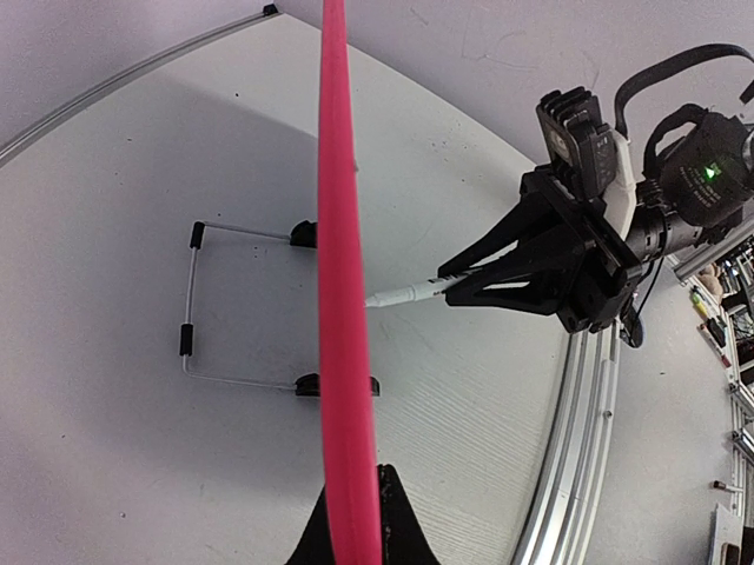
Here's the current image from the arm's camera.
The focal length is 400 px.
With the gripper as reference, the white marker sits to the right.
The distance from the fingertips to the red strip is 1.7 in.
